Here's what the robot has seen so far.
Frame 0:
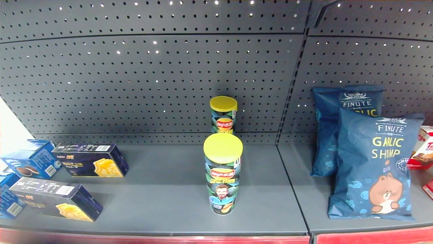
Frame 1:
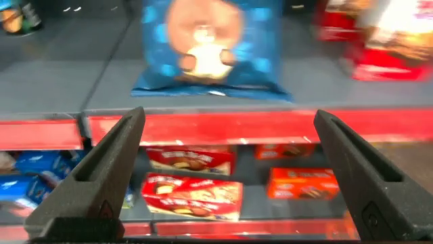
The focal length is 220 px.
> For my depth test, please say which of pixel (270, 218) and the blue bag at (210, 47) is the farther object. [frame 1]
Pixel (270, 218).
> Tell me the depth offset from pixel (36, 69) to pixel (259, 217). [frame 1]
0.257 m.
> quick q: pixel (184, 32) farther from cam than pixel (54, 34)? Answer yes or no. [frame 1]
No.
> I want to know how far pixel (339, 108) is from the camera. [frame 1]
0.281 m.
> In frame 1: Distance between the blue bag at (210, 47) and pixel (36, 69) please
0.291 m.
